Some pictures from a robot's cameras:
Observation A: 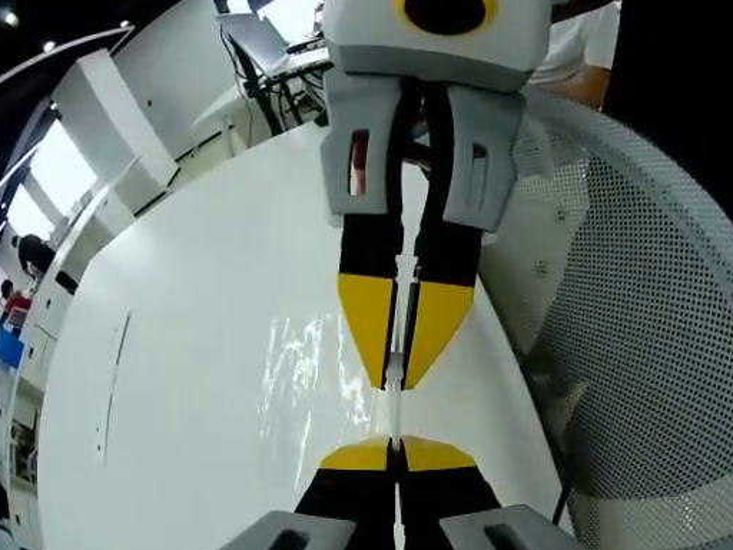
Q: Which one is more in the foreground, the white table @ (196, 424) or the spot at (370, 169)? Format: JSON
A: {"value": "spot at (370, 169)"}
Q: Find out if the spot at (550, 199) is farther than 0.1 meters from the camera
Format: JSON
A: {"value": true}
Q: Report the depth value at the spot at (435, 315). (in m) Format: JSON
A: {"value_m": 0.115}
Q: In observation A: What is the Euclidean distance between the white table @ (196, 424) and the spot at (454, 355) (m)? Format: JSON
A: {"value_m": 0.283}
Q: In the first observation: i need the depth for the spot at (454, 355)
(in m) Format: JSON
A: {"value_m": 0.238}
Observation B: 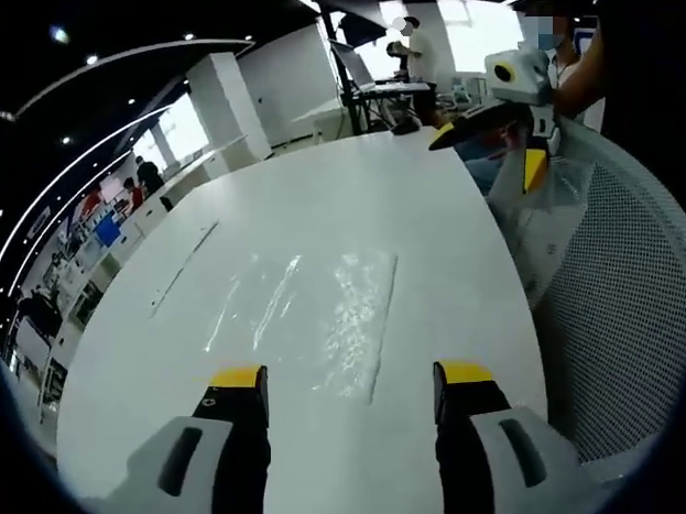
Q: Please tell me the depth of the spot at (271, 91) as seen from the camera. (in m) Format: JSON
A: {"value_m": 3.621}
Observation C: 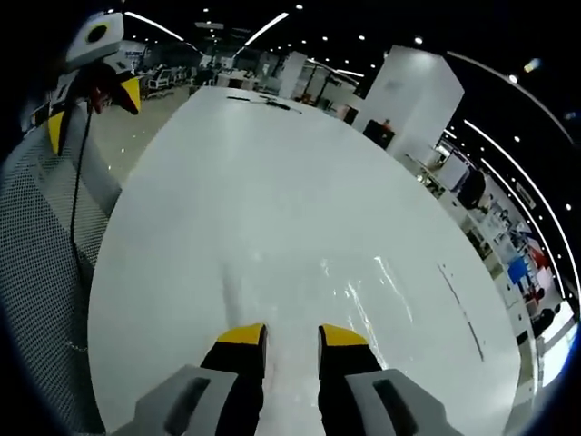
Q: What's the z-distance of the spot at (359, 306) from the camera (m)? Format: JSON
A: {"value_m": 0.204}
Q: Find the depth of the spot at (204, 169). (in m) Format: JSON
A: {"value_m": 0.280}
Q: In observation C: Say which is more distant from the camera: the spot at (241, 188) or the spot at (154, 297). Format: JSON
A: {"value": "spot at (241, 188)"}
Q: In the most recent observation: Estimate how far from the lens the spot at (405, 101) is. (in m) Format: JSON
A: {"value_m": 1.749}
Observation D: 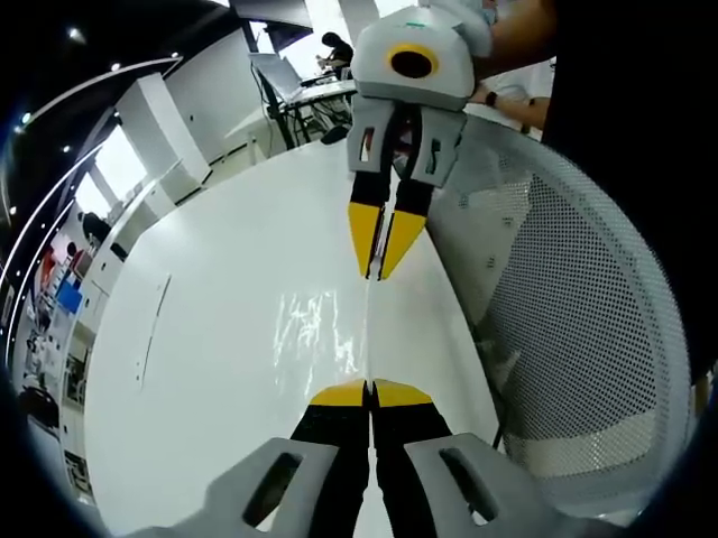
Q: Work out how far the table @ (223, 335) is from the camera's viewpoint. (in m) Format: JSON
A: {"value_m": 0.297}
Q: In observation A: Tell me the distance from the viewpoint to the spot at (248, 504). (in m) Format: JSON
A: {"value_m": 0.200}
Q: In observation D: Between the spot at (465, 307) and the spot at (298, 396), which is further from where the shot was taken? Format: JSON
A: {"value": "spot at (465, 307)"}
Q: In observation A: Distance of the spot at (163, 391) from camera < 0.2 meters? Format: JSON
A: {"value": false}
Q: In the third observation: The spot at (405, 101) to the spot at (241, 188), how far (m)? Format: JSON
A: {"value_m": 2.712}
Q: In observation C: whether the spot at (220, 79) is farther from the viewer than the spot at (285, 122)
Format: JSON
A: {"value": true}
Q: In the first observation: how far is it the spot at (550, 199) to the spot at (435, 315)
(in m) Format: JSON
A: {"value_m": 0.178}
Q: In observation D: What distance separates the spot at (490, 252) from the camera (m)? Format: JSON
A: {"value_m": 0.243}
